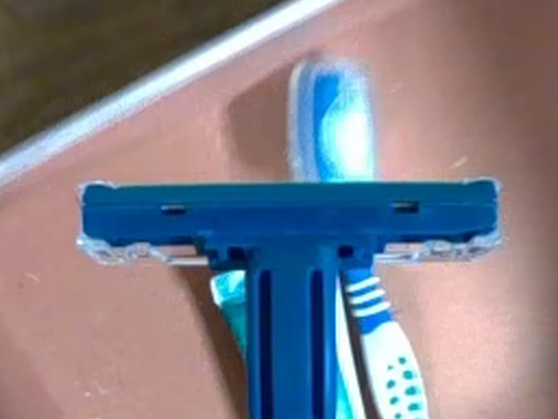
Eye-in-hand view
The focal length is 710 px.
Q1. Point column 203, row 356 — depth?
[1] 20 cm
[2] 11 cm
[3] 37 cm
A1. 1

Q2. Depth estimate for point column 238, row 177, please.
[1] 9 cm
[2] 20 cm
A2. 2

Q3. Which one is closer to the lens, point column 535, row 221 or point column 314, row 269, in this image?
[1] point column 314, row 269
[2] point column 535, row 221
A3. 1

